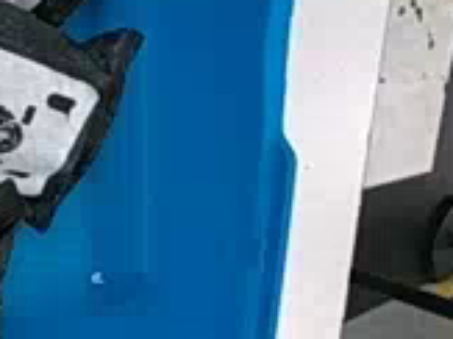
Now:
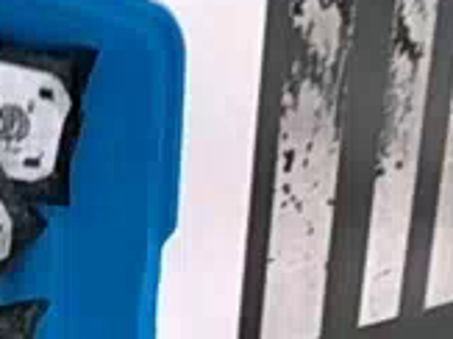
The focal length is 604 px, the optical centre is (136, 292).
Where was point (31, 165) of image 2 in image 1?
out of view
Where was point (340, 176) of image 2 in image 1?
out of view
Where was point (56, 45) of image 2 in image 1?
out of view
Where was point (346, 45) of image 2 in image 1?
out of view
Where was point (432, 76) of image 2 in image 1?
out of view
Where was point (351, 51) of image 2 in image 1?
out of view
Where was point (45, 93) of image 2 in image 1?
out of view
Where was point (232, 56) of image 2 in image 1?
out of view
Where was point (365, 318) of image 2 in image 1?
out of view
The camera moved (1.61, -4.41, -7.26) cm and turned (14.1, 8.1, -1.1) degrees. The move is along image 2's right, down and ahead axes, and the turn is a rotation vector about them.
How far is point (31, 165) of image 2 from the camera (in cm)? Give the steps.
Same point in image 1: out of view, so can't triangulate
Depth ~ 31.3 cm
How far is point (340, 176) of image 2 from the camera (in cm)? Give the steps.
Same point in image 1: out of view, so can't triangulate
Depth ~ 217.0 cm
